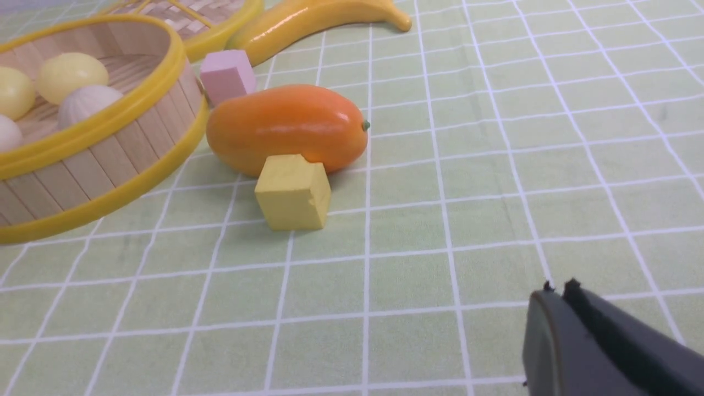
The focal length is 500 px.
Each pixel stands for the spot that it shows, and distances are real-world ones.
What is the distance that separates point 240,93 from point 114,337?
0.230m

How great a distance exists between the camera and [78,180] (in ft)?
1.139

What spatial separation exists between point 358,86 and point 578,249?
244 millimetres

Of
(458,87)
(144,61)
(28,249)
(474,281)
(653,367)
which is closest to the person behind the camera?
(653,367)

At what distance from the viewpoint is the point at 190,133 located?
0.410m

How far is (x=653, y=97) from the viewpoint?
361mm

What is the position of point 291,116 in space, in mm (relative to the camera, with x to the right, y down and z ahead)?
(-48, -60, 332)

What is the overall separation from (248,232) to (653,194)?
0.832 ft

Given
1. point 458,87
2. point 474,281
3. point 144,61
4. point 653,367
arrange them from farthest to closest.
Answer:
point 144,61 > point 458,87 > point 474,281 > point 653,367

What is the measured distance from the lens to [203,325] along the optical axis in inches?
11.27

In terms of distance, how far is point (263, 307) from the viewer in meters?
0.289

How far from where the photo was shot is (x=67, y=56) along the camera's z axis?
0.438 metres

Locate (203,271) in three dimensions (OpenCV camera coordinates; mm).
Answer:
(-101, 41, 316)

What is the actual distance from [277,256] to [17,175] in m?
0.180

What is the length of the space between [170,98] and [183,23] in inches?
7.36

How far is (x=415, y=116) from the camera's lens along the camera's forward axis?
15.62 inches

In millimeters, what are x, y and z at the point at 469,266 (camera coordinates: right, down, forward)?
(61, 34, 285)

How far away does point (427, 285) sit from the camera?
28.1 centimetres

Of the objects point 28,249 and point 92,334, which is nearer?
point 92,334

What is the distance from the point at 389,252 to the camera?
0.302 meters

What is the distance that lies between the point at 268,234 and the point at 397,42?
257mm

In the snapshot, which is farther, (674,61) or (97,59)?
(97,59)

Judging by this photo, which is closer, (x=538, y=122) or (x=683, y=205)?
(x=683, y=205)
